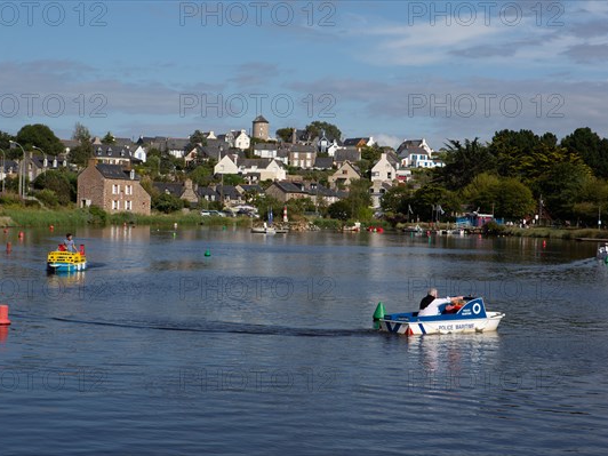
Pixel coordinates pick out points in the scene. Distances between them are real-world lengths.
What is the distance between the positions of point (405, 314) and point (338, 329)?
2.69 m

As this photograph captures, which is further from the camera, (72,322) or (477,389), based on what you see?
(72,322)

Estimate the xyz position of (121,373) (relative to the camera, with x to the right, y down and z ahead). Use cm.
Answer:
(-503, 400, 2498)

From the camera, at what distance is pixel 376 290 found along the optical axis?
49372mm

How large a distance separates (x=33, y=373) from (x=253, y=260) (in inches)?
1836

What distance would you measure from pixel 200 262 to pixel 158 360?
3938 cm

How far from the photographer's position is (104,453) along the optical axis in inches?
702

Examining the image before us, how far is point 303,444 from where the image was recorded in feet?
62.4

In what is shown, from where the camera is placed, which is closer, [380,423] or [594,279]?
[380,423]

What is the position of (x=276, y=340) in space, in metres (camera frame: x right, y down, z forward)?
(-0.98, 3.92, 31.74)

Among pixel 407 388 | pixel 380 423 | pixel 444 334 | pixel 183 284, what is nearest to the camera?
pixel 380 423

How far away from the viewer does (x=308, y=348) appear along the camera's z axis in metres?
30.3

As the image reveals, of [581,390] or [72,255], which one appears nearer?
[581,390]

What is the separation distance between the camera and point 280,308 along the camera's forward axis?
40552 mm

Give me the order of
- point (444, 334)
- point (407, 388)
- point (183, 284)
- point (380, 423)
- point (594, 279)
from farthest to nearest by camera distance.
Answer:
1. point (594, 279)
2. point (183, 284)
3. point (444, 334)
4. point (407, 388)
5. point (380, 423)

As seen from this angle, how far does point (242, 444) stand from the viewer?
61.7 ft

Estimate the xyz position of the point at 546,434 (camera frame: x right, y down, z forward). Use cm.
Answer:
(547, 466, 2052)

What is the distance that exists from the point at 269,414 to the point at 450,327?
13551 millimetres

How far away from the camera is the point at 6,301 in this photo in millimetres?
38546

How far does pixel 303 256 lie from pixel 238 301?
35.1 m

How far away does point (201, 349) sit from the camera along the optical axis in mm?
29301

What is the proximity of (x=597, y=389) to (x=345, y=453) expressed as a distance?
397 inches

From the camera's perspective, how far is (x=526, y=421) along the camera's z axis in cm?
2164
